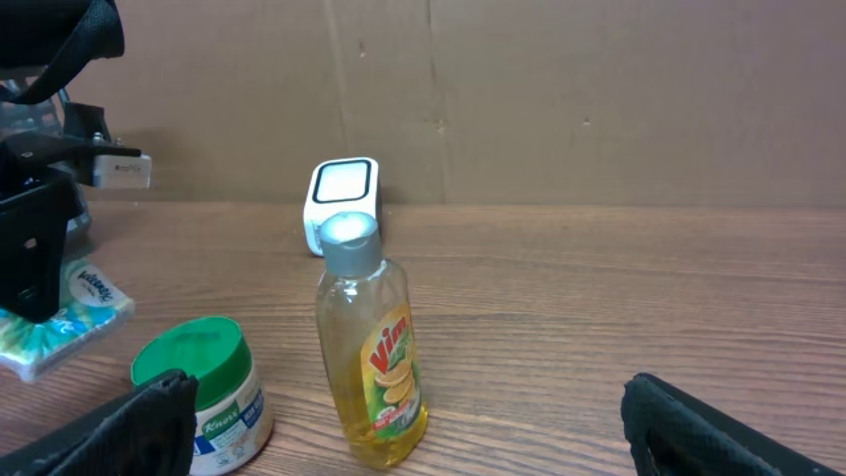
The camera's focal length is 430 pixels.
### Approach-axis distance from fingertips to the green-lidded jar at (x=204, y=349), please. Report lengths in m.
0.132 metres.

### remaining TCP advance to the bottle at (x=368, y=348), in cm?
11.1 centimetres.

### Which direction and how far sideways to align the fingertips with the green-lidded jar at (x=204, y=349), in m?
Left: 0.130 metres.

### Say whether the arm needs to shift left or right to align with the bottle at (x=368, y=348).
Left.

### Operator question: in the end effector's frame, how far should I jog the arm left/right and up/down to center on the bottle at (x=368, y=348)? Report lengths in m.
Left: 0.028 metres, down: 0.078 metres.

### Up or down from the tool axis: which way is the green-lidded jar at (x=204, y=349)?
Down.

